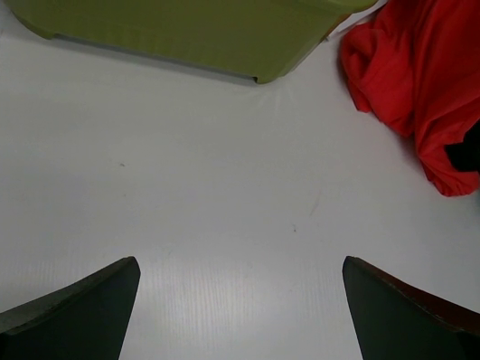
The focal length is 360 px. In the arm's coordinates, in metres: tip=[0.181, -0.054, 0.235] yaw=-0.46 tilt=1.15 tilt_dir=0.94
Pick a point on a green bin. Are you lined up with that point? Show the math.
Green bin: at (254, 38)
Where the gripper would land if lowered vertically: (160, 289)
Offset right in the picture ≈ 0.068 m
Offset up in the picture ≈ 0.249 m
Picture right, in the arm's axes = (cos(yaw), sin(yaw)) = (cos(-0.46), sin(-0.46)) = (0.896, -0.444)
Picture up, in the arm's axes = (-sin(yaw), cos(yaw)) = (0.444, 0.896)
Move = offset right · picture right + offset up · picture up = 0.068 · (0.896, -0.444) + 0.249 · (0.444, 0.896) = (0.171, 0.193) m
Goal = tip + move = (0.181, -0.054) + (0.171, 0.193) = (0.352, 0.139) m
Distance to move = √(0.171² + 0.193²) = 0.258 m
Lined up (within 0.02 m)? 0.258 ≥ 0.02, so no
